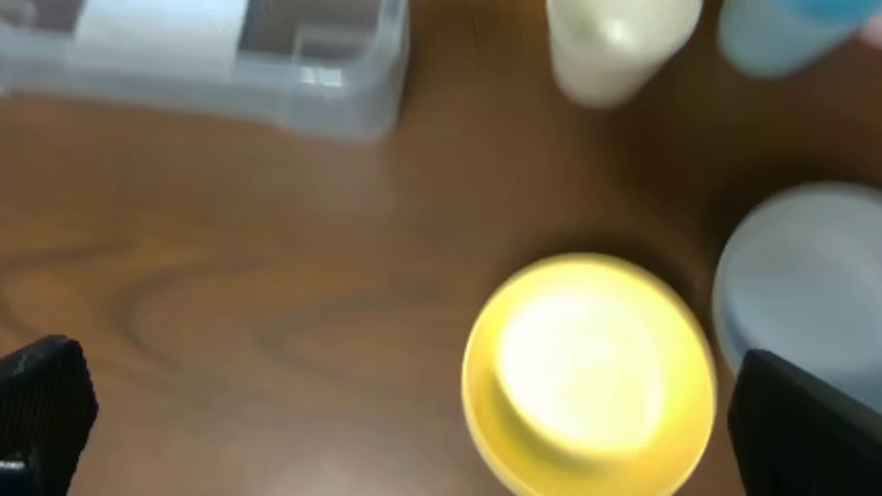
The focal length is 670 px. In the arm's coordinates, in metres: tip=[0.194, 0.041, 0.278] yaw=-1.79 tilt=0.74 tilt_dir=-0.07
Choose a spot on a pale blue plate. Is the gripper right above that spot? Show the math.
Pale blue plate: at (852, 304)
Going straight down, the gripper lands at: (477, 375)
Error right in the picture ~ 0.200 m
Error up in the picture ~ 0.035 m
Picture right, in the arm's axes = (cos(yaw), sin(yaw)) = (cos(-1.79), sin(-1.79)) = (-0.217, -0.976)
Picture up, in the arm's axes = (-sin(yaw), cos(yaw)) = (0.976, -0.217)
Move = error right * picture right + error up * picture up = 0.200 * (-0.217, -0.976) + 0.035 * (0.976, -0.217) = (-0.009, -0.203) m
New position = tip + move = (0.194, 0.041) + (-0.009, -0.203) = (0.185, -0.162) m
Distance to move = sqrt((-0.009)**2 + (-0.203)**2) = 0.203 m
Lined up (within 0.02 m)? 0.203 >= 0.02, so no
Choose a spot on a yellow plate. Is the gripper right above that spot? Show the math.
Yellow plate: at (591, 385)
Going straight down, the gripper lands at: (477, 375)
Error right in the picture ~ 0.061 m
Error up in the picture ~ -0.005 m
Picture right, in the arm's axes = (cos(yaw), sin(yaw)) = (cos(-1.79), sin(-1.79)) = (-0.217, -0.976)
Picture up, in the arm's axes = (-sin(yaw), cos(yaw)) = (0.976, -0.217)
Move = error right * picture right + error up * picture up = 0.061 * (-0.217, -0.976) + (-0.005) * (0.976, -0.217) = (-0.018, -0.058) m
New position = tip + move = (0.194, 0.041) + (-0.018, -0.058) = (0.176, -0.017) m
Distance to move = sqrt((-0.018)**2 + (-0.058)**2) = 0.061 m
Lined up (within 0.02 m)? 0.061 >= 0.02, so no
